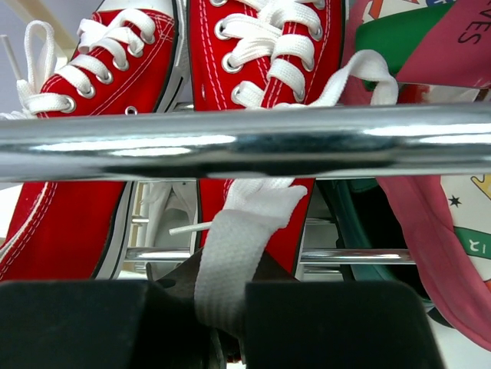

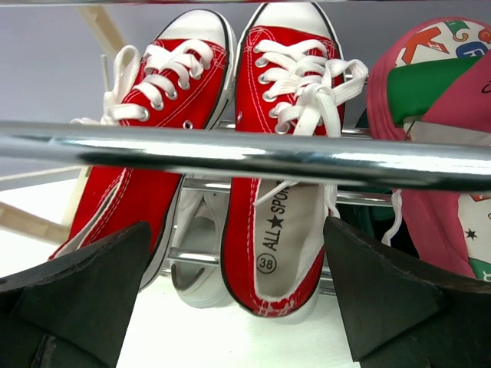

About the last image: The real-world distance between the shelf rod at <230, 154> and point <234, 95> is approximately 201 mm.
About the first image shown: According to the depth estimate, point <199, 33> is 145 mm from the camera.
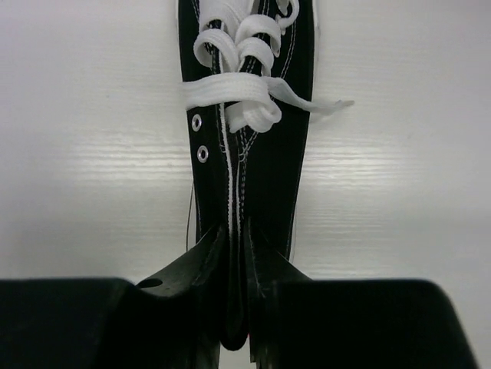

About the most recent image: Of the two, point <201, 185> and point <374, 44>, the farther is point <374, 44>.
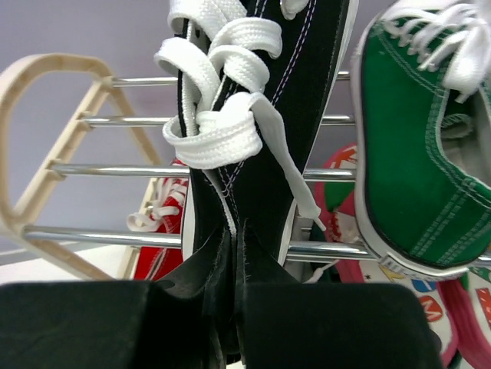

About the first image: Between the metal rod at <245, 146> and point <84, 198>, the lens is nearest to the metal rod at <245, 146>.
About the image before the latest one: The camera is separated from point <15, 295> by 33 mm.
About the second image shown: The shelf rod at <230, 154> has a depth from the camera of 68 mm.
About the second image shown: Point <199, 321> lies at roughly 381 mm from the camera.
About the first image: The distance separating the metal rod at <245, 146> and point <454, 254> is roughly 138 mm.
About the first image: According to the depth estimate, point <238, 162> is 71 mm from the camera.
